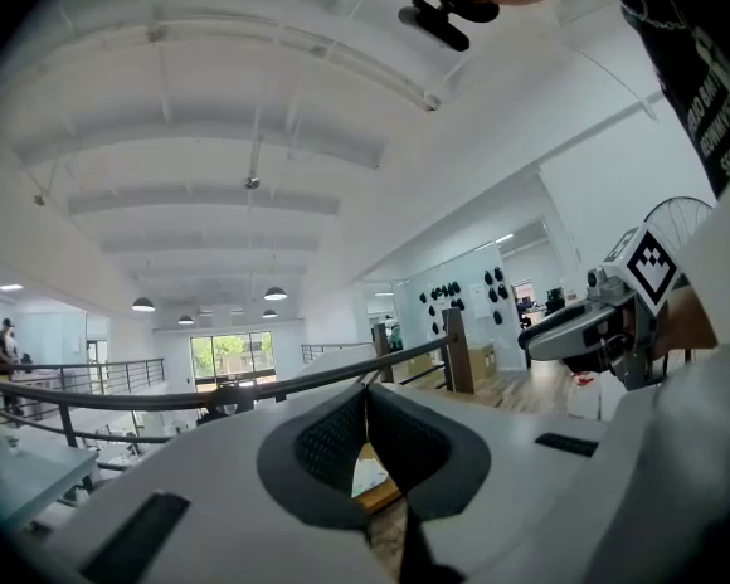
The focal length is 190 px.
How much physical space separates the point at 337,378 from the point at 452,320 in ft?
4.088

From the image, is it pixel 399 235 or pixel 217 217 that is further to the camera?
pixel 217 217

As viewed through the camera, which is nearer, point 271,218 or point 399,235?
point 399,235

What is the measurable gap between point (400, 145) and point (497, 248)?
7.563 ft

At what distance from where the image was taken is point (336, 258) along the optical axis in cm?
389.7

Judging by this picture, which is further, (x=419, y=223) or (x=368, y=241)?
(x=368, y=241)

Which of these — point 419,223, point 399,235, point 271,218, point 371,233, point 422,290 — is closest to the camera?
point 419,223

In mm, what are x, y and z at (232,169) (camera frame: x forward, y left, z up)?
(2130, 1923, 1790)

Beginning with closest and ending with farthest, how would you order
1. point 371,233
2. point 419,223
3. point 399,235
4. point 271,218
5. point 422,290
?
point 419,223, point 399,235, point 371,233, point 271,218, point 422,290

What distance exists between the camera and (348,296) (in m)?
3.932

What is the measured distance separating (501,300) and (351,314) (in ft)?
9.272

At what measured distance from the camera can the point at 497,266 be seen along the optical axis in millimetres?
2897

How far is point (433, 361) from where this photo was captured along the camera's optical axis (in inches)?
145.23

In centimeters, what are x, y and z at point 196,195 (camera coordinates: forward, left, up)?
(228.9, 274.5, 158.3)

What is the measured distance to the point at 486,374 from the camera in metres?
2.731

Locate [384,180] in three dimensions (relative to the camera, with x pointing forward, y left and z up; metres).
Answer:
(2.431, -0.277, 1.564)

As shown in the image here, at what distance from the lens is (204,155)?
5.642 ft

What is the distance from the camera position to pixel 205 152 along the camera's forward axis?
5.559ft

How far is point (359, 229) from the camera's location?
10.160 ft

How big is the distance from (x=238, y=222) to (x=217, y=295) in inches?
123.83

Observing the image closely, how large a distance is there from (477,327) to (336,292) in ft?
9.943

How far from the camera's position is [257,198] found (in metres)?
2.858

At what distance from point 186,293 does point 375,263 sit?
6014mm
